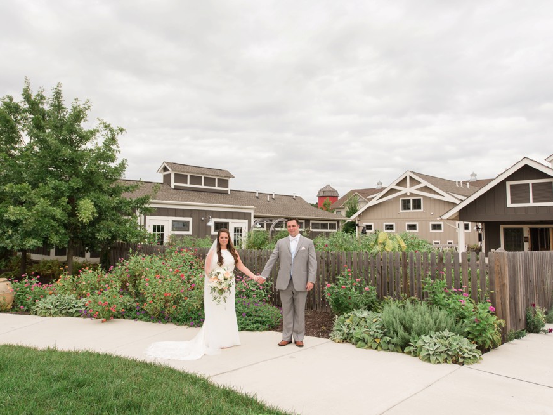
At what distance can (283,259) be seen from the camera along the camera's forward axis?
19.1 feet

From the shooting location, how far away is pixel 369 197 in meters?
54.2

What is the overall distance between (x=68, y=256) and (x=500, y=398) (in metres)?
11.4

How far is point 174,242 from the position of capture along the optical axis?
14996 millimetres

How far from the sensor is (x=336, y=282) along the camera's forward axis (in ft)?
24.1

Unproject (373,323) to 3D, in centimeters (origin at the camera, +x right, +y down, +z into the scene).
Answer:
(151, 181, 580)

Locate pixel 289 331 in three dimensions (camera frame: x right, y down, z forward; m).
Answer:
(0.20, 1.89, 5.64)

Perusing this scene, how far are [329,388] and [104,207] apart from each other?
9.03 m

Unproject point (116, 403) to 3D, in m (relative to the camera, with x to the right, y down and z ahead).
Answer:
(-1.40, 1.71, 3.20)

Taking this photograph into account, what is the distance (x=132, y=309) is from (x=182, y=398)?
16.2ft

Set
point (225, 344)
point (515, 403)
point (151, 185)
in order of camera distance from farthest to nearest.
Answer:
point (151, 185)
point (225, 344)
point (515, 403)

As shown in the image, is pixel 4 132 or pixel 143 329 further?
pixel 4 132

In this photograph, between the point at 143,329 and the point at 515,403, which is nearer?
the point at 515,403

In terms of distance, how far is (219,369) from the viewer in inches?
177

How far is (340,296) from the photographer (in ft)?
21.7

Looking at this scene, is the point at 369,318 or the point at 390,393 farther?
the point at 369,318

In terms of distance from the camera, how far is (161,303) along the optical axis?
7.10 meters

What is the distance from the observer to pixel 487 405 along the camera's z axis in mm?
3514

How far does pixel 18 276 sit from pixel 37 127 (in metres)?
5.71

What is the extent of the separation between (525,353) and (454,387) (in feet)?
6.71

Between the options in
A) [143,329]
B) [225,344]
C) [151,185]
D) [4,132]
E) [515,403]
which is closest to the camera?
[515,403]

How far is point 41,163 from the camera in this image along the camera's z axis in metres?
10.3

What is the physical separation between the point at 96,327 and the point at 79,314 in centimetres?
147
